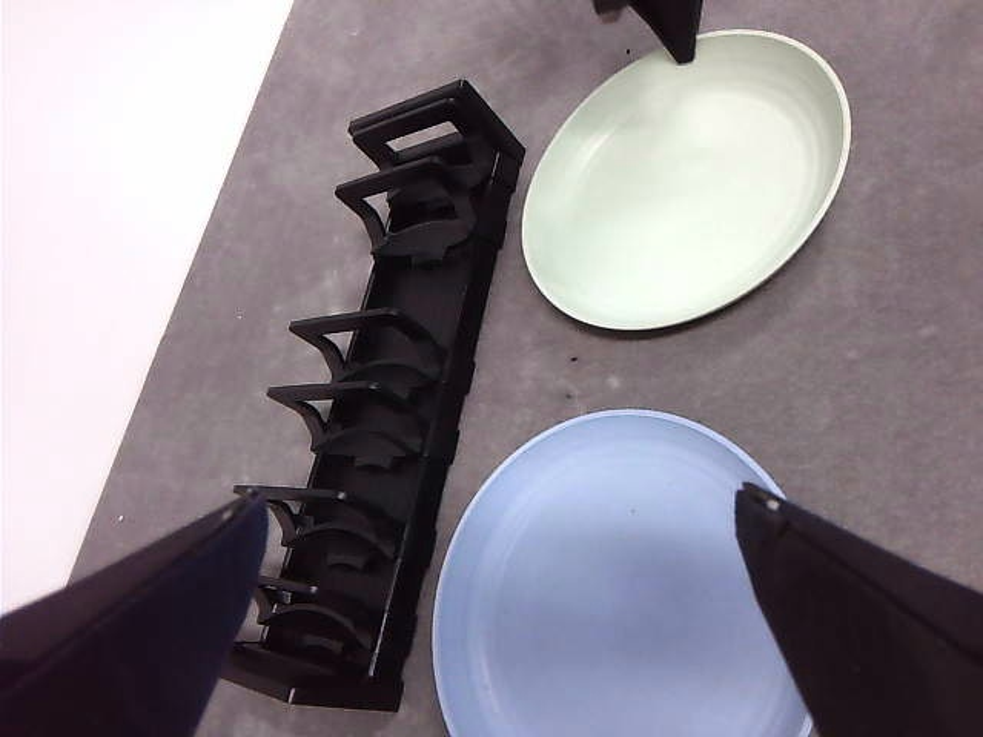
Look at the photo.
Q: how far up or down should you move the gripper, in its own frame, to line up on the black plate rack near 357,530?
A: 6.8 inches down
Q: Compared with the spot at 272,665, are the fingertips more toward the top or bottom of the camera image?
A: Top
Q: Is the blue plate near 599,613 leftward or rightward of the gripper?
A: Right
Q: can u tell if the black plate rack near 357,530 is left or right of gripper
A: Left
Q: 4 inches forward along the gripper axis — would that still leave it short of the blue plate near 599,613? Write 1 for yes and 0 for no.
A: 1
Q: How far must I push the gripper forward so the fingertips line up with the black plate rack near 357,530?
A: About 10.0 inches
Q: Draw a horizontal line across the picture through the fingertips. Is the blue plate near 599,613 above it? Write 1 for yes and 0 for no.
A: 0
